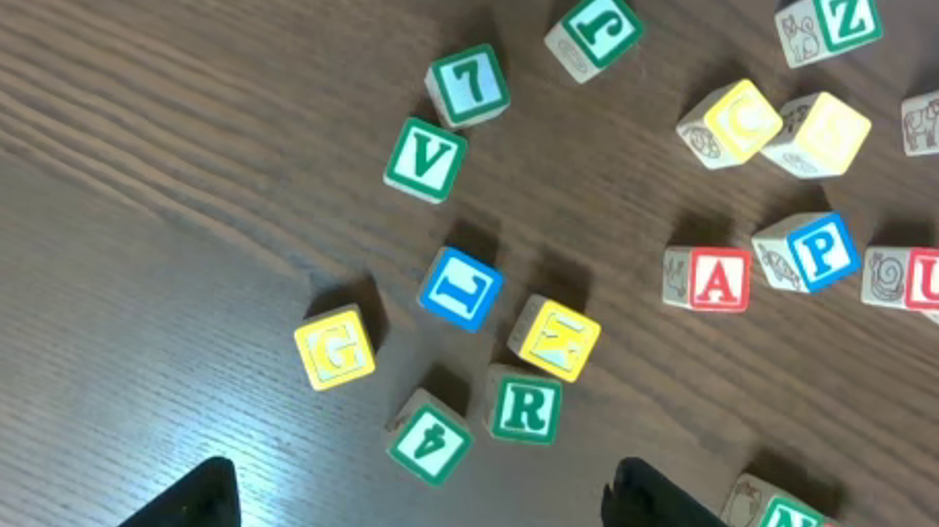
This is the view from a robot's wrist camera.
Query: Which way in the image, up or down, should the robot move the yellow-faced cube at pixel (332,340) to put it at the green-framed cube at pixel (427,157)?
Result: up
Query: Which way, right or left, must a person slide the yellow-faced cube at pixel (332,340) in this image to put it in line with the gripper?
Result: right
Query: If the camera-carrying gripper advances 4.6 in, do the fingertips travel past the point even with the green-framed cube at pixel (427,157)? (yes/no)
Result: No
